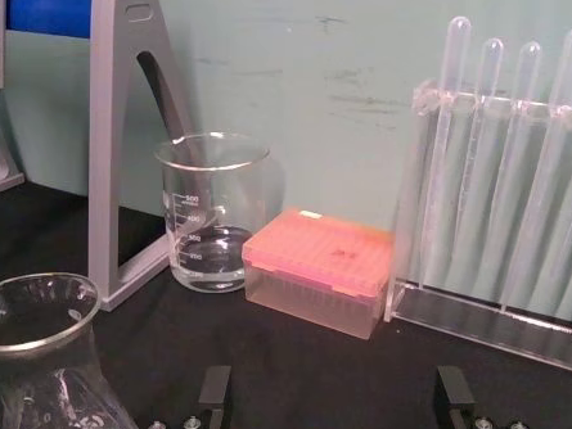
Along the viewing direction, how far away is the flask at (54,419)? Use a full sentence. The depth of the flask at (54,419) is 7.4 inches.
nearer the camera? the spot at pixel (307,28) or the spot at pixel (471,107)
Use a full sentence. Of the spot at pixel (471,107) and the spot at pixel (307,28), the one nearer the lens is the spot at pixel (471,107).
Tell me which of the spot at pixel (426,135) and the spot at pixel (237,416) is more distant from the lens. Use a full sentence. For the spot at pixel (426,135) versus the spot at pixel (237,416), the deeper object is the spot at pixel (426,135).
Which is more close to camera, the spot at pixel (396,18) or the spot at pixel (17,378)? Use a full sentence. Of the spot at pixel (396,18) and the spot at pixel (17,378), the lower depth value goes to the spot at pixel (17,378).
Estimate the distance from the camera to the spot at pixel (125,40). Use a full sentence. The spot at pixel (125,40) has a depth from the camera of 14.6 inches.
